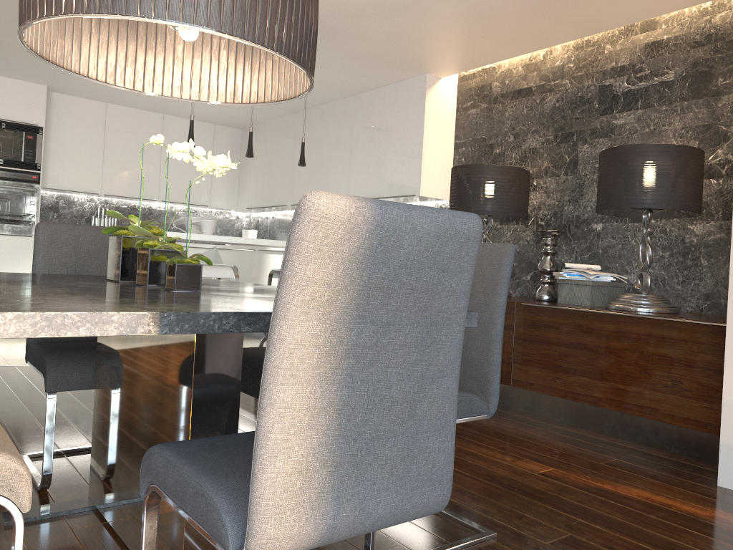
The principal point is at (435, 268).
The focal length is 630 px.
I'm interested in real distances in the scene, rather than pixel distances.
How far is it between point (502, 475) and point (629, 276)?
197cm

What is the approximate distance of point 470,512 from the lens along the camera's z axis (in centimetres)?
225

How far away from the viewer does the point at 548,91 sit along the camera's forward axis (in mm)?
4750

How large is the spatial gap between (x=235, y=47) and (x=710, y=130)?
306cm

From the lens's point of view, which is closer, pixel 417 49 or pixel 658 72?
pixel 658 72

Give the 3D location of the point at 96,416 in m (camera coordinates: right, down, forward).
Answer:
(-1.15, 0.50, 2.12)

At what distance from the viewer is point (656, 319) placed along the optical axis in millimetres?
3250

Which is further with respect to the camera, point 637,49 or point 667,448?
point 637,49

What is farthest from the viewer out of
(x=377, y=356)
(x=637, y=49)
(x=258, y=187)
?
(x=258, y=187)

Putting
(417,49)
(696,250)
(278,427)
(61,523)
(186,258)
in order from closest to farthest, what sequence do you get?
(278,427) → (186,258) → (61,523) → (696,250) → (417,49)

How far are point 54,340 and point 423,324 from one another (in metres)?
2.16

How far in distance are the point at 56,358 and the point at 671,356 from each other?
8.87 ft

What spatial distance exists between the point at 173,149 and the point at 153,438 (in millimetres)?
1002

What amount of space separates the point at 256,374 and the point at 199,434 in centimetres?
78

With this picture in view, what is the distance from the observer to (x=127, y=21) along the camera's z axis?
60.5 inches

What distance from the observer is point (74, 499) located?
216 centimetres

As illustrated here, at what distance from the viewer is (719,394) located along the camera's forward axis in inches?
118

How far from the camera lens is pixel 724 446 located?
2.70m

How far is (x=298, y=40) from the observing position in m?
1.76

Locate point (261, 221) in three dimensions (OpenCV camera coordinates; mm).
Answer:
(-2278, -616, 8239)

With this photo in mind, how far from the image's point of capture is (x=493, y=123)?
5.17 metres

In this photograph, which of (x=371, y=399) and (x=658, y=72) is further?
(x=658, y=72)

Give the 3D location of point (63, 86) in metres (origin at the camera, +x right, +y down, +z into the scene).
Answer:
(-3.79, -1.86, 6.41)
